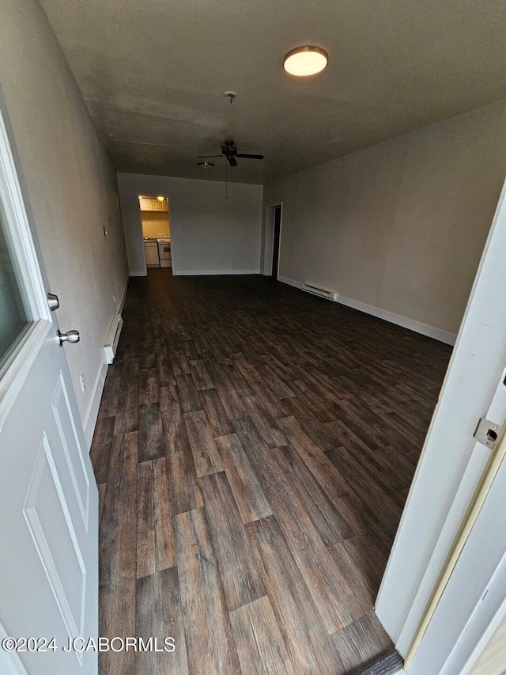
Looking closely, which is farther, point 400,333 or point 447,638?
point 400,333

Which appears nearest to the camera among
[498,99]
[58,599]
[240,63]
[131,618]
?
[58,599]

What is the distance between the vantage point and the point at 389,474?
1662 millimetres

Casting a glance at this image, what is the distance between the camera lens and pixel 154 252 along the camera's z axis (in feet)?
32.2

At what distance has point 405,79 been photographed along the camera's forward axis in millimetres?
2488

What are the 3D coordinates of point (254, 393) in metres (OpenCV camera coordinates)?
(0.01, 0.48, 2.42)

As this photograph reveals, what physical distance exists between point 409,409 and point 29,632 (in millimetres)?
2437

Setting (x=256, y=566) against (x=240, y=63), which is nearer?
(x=256, y=566)

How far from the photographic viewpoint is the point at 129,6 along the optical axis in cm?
178

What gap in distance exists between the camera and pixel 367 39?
2020 millimetres

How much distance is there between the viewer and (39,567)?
0.57 metres

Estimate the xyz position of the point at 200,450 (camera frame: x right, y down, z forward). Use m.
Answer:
(-0.33, 0.71, 1.79)

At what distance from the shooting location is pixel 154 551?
1.23m

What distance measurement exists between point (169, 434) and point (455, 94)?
399cm

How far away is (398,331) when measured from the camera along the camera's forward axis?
4004 mm

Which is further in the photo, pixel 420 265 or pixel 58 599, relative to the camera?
pixel 420 265

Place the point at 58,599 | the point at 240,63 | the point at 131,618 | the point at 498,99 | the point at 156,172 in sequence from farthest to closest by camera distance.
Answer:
the point at 156,172, the point at 498,99, the point at 240,63, the point at 131,618, the point at 58,599

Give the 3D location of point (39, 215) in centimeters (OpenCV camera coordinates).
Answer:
(-107, -61, 142)

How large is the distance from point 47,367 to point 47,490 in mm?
333

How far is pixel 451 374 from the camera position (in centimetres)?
65

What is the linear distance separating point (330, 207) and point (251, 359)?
12.5 ft

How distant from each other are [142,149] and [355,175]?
3.63m

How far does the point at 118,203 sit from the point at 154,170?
43.8 inches
